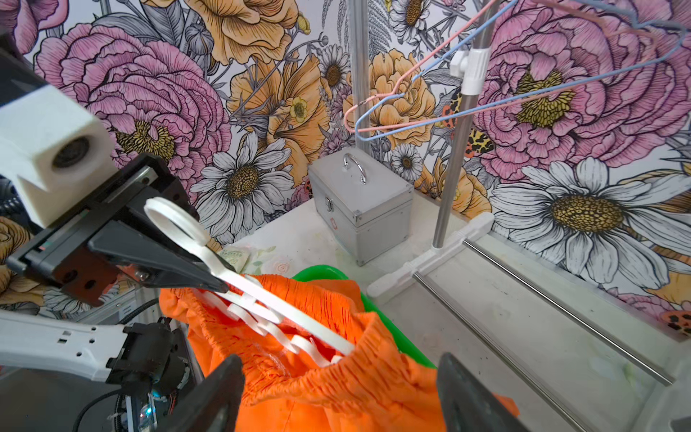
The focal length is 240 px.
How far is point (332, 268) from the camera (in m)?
0.493
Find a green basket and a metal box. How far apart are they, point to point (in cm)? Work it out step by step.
Green basket: pixel (320, 272), depth ≈ 49.4 cm
Metal box: pixel (363, 197), depth ≈ 53.4 cm
Offset in the image plane ≈ 17.3 cm
Depth offset = 53.4 - 49.4 = 4.0 cm
Total distance = √(offset in the image plane² + depth offset²) = √(17.3² + 4.0²) = 17.8 cm
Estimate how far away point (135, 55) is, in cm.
45.2
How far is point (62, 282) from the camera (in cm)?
14.5
